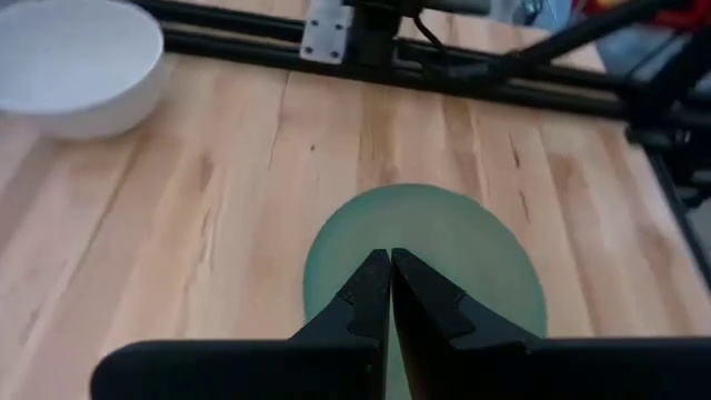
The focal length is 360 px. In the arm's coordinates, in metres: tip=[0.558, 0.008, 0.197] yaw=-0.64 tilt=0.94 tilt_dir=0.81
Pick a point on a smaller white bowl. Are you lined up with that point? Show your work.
Smaller white bowl: at (82, 66)
Where the gripper would land, going straight down: (332, 371)
Error right in the picture ≈ -0.260 m
Error up in the picture ≈ 0.262 m
Picture right, in the arm's axes = (cos(yaw), sin(yaw)) = (cos(-0.64), sin(-0.64)) = (0.802, -0.597)
Picture up, in the arm's axes = (-sin(yaw), cos(yaw)) = (0.597, 0.802)
Move = error right × picture right + error up × picture up = -0.260 × (0.802, -0.597) + 0.262 × (0.597, 0.802) = (-0.052, 0.365) m
Target = tip + move = (0.558, 0.008) + (-0.052, 0.365) = (0.506, 0.373) m
Length of the move = √((-0.052)² + 0.365²) = 0.369 m
Lined up (within 0.02 m)? 0.369 ≥ 0.02, so no
